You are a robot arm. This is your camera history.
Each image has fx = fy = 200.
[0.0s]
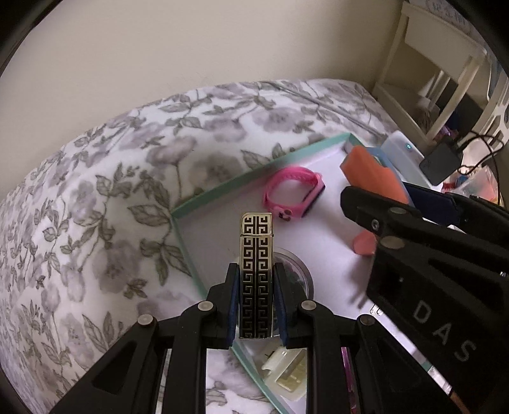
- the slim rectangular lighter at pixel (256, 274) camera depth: 11.0cm
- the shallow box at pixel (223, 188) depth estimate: 17.8cm
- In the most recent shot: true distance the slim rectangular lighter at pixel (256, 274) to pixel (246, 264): 0.9cm
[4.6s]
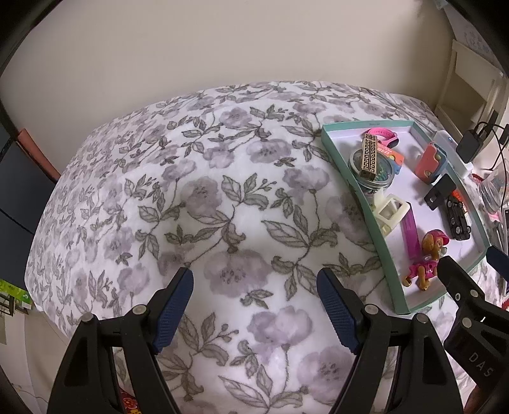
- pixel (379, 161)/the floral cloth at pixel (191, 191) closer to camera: Pixel (379, 161)
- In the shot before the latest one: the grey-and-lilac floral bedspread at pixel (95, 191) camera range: 20.5cm
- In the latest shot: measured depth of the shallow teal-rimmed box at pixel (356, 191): 22.1cm
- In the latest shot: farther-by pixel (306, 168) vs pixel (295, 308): 8.3cm
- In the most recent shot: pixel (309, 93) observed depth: 37.7cm
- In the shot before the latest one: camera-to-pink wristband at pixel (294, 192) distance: 20.2cm
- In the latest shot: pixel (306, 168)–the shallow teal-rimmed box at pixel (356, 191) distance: 8.4cm
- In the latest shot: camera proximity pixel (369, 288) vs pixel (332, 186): Pixel (369, 288)
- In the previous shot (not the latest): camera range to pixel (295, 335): 6.4cm
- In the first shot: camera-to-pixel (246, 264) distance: 11.2cm
